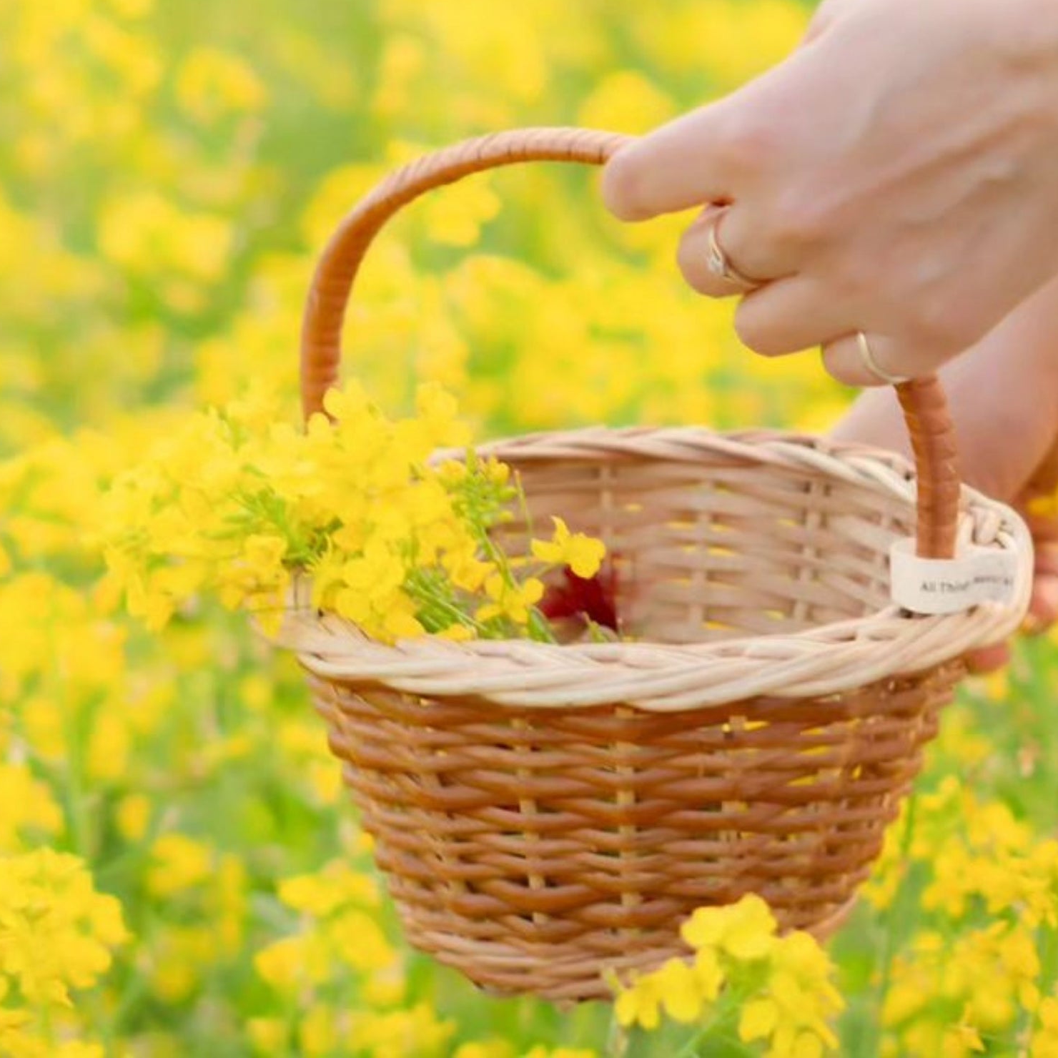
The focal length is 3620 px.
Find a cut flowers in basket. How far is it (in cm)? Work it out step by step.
Location: (339, 525)
Edge pixels: (105, 500), (602, 555)
Size in the image = √((602 - 105)² + (555 - 500)²) = 500 px
Physical size ≈ 13.4 cm
Depth = focal length × physical size / size in the image = 3620 × 13.4 / 500 = 97.0 cm
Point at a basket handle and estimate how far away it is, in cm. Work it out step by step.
Location: (580, 149)
Edge pixels: (352, 209), (952, 455)
Size in the image = √((952 - 352)² + (455 - 209)²) = 648 px
Physical size ≈ 17.9 cm
Depth = focal length × physical size / size in the image = 3620 × 17.9 / 648 = 100.0 cm
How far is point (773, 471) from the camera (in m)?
1.109
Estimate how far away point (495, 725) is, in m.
0.949
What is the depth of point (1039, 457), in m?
1.163
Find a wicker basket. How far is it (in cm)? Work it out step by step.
Location: (668, 715)
Edge pixels: (453, 965), (919, 381)
Size in the image = √((919 - 453)² + (965 - 381)²) = 747 px
Physical size ≈ 20.1 cm
Depth = focal length × physical size / size in the image = 3620 × 20.1 / 747 = 97.4 cm
